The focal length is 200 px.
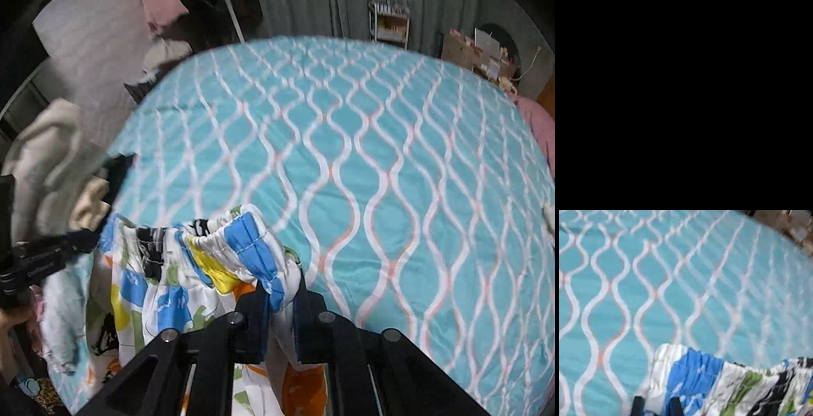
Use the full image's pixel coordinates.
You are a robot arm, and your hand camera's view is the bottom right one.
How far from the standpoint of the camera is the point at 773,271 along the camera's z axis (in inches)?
26.81

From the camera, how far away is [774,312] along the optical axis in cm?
54.7

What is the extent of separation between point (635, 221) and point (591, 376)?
481mm

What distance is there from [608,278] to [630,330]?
0.446 feet

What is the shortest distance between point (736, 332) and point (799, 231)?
1.550m

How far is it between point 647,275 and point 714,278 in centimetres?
17.9

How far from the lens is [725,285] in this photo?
20.42 inches

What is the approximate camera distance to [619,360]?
12.35 inches

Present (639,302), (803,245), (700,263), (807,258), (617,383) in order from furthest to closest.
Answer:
(803,245) > (807,258) > (700,263) > (639,302) > (617,383)

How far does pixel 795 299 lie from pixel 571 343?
2.295 feet

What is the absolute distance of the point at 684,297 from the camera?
442 millimetres

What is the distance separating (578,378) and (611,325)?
11.5 cm

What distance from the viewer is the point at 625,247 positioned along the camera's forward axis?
0.475 meters

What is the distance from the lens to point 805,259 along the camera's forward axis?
0.974 m

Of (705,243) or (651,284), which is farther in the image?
(705,243)

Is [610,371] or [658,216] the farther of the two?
[658,216]

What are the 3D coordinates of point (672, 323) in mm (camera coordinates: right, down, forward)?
(-27, 21, 392)

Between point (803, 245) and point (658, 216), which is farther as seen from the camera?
point (803, 245)

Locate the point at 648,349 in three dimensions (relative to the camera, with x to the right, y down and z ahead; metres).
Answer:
(-0.066, 0.064, 0.344)

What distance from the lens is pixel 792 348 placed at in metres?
0.501

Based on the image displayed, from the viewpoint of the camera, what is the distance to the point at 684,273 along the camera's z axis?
488 millimetres

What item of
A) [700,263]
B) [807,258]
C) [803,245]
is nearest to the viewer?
[700,263]

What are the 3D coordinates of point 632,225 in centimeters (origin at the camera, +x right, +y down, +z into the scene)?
(-14.8, -27.2, 54.3)
